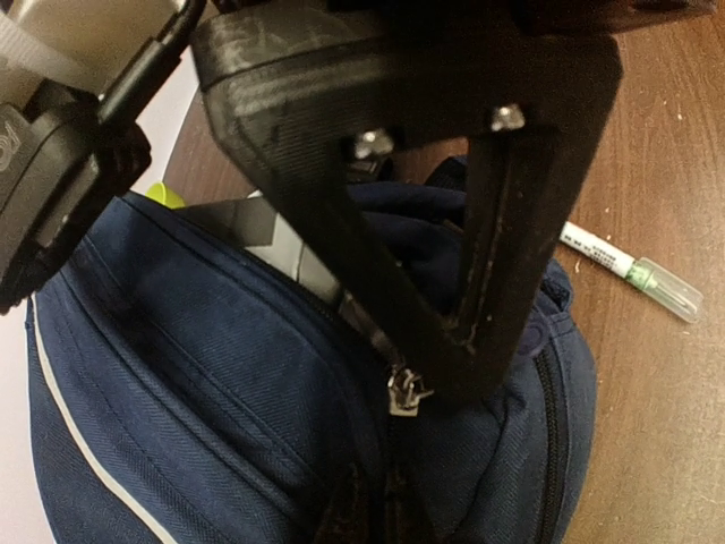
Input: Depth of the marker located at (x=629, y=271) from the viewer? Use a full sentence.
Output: The depth of the marker located at (x=629, y=271) is 15.5 centimeters.
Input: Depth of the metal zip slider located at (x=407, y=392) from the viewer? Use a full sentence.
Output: The depth of the metal zip slider located at (x=407, y=392) is 9.7 centimeters.
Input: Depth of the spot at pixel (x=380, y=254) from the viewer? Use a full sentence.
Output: The depth of the spot at pixel (x=380, y=254) is 6.0 centimeters.
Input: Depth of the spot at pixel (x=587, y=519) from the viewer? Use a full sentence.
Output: The depth of the spot at pixel (x=587, y=519) is 14.5 centimeters.
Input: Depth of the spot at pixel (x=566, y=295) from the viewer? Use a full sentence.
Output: The depth of the spot at pixel (x=566, y=295) is 14.2 centimeters.
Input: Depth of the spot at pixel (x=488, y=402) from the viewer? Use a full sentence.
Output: The depth of the spot at pixel (x=488, y=402) is 10.9 centimeters.
